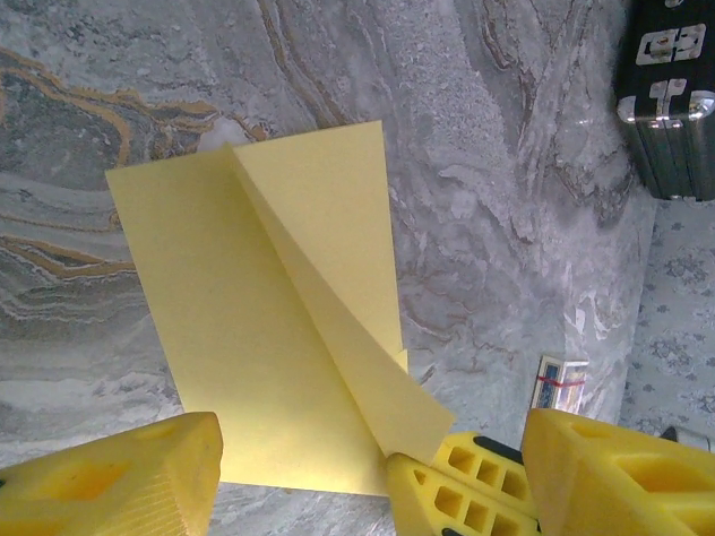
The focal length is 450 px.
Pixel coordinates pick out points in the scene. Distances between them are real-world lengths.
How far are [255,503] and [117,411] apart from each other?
6.8 centimetres

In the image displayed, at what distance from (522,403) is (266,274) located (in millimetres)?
255

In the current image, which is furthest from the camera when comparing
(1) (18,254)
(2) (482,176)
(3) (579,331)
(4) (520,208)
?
(3) (579,331)

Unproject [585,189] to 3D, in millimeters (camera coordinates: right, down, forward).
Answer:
(183, -63, 352)

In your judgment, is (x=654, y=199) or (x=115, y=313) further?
(x=654, y=199)

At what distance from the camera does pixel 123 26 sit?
10.8 cm

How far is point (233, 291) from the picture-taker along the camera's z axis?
0.141 m

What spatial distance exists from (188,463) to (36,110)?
0.084m

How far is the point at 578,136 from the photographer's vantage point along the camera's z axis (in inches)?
12.78

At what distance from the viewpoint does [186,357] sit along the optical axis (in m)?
0.133

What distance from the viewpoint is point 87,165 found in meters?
0.107

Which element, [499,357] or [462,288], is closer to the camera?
[462,288]

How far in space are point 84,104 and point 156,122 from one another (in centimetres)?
1.7

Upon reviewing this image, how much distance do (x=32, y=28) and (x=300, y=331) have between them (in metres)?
0.111

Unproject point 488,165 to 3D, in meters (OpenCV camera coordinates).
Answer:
(0.071, -0.056, 0.240)

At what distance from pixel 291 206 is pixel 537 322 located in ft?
0.790

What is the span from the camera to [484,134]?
233 mm

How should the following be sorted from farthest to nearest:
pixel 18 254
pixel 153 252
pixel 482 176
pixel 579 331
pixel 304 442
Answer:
pixel 579 331 > pixel 482 176 > pixel 304 442 > pixel 153 252 > pixel 18 254

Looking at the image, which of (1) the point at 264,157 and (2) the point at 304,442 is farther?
(2) the point at 304,442

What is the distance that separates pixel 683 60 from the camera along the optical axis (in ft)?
1.058

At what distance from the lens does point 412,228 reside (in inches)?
7.93

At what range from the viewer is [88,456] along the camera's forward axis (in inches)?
2.82

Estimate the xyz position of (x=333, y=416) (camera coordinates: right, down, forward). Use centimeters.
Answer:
(-1.0, 6.0, 18.0)
